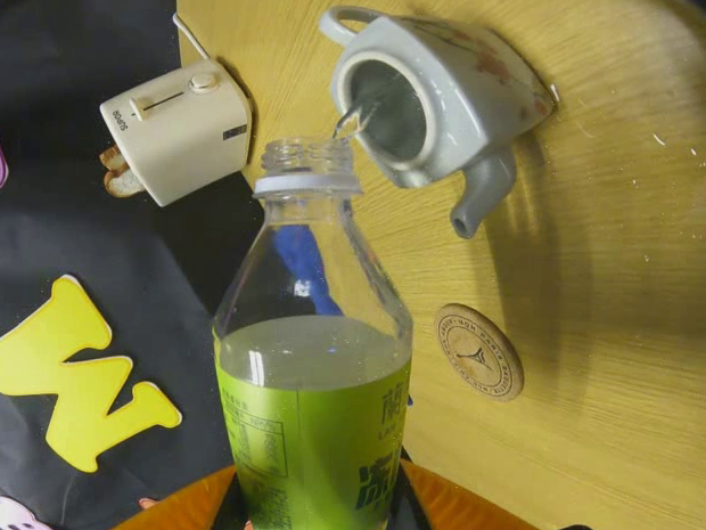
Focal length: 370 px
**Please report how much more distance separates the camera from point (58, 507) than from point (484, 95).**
11.5 inches

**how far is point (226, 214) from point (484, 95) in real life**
19.4 inches

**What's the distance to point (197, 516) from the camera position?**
3.0 inches

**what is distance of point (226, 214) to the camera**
20.9 inches

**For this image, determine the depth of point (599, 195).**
5.9 inches

